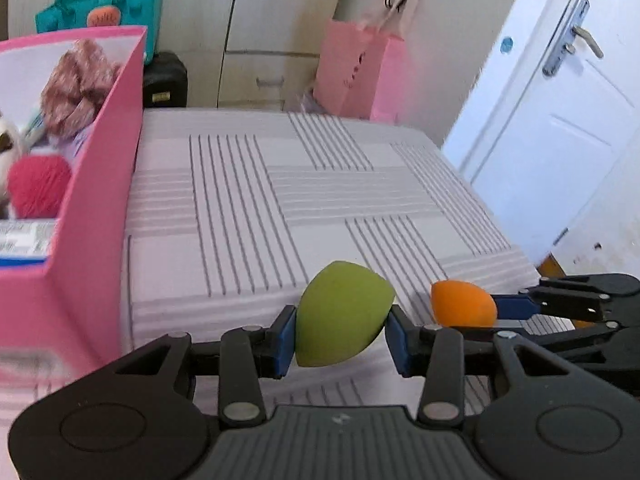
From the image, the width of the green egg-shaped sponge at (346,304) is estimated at 3.6 cm.
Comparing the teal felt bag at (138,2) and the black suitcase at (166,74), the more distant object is the black suitcase.
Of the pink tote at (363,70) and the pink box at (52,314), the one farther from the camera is the pink tote.
